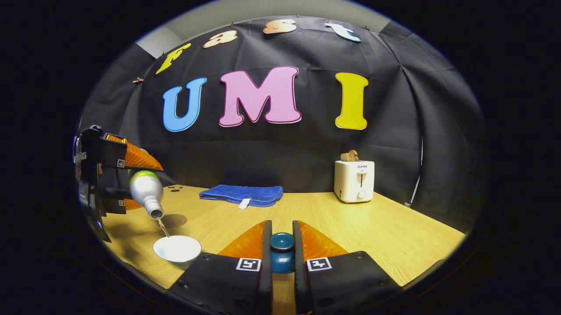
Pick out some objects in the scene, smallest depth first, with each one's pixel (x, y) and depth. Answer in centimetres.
- white toaster: [354, 181], 45.3 cm
- blue towel: [262, 197], 55.6 cm
- pink letter M: [278, 86], 55.9 cm
- yellow letter I: [351, 117], 56.3 cm
- blue letter U: [172, 123], 59.2 cm

